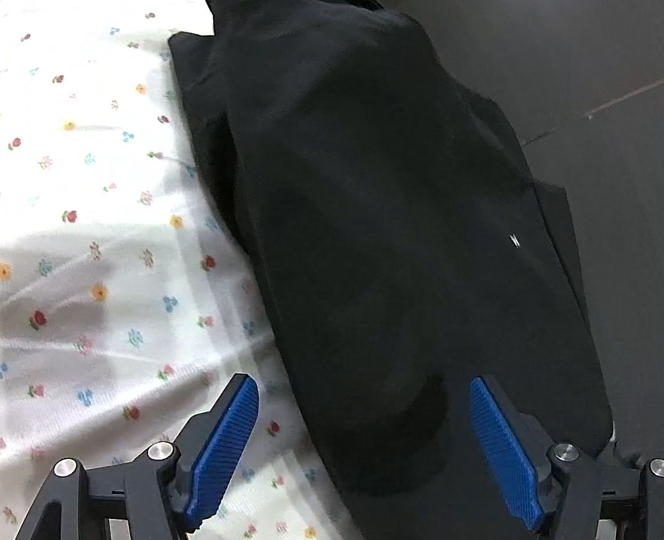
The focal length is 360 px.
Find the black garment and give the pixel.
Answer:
(376, 205)

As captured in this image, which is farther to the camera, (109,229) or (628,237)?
(628,237)

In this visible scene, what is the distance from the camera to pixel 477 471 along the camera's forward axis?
0.15 m

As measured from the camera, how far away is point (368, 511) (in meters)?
0.15

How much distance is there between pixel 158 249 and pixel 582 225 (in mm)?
1051

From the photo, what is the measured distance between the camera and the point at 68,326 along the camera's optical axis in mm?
113

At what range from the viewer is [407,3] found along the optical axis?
969mm

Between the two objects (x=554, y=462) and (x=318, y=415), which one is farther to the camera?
(x=318, y=415)

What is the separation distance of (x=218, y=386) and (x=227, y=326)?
0.03 m

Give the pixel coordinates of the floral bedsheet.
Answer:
[38, 205]

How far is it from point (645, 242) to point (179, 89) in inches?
42.88

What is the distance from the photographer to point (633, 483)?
5.3 centimetres

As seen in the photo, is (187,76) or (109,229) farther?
(187,76)

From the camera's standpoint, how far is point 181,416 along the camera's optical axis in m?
0.14

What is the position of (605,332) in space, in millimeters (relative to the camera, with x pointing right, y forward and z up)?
(823, 837, -184)

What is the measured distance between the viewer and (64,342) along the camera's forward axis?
111mm

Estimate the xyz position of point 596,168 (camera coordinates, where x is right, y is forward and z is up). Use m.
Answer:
(0.722, 0.764, 0.291)

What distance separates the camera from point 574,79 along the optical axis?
724 millimetres

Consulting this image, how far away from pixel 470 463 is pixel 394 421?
1.89 inches
